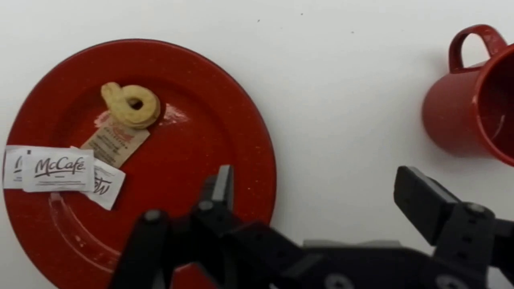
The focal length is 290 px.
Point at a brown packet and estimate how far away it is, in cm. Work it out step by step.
Location: (116, 145)
Opposite edges: (100, 126), (130, 155)
Apparent size = √((130 - 100)² + (155 - 126)²) = 42 px
Real size ≈ 4.2 cm
Depth = focal length · real size / apparent size = 290 · 4.2 / 42 = 29.0 cm
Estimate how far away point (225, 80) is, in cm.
27.0
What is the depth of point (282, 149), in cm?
29.2
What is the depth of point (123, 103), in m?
0.28
